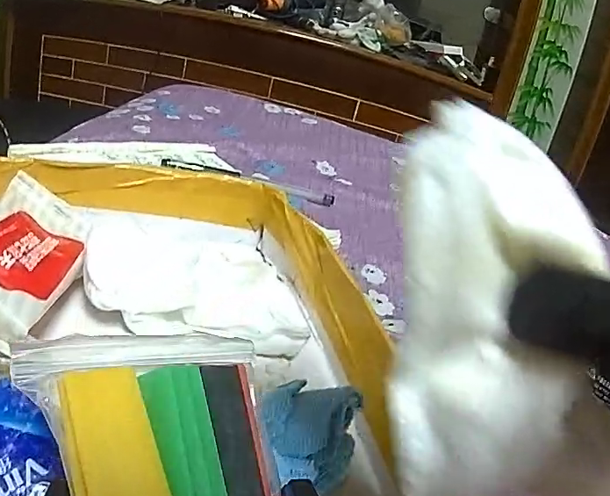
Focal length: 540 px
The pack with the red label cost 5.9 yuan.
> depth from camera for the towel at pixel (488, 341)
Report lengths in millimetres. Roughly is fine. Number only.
110
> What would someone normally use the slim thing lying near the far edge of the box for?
It looks like a pen, which is used for writing.
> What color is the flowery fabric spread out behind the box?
Purple
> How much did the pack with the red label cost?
5.9 yuan
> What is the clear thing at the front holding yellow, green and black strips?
It is a clear plastic zip bag.
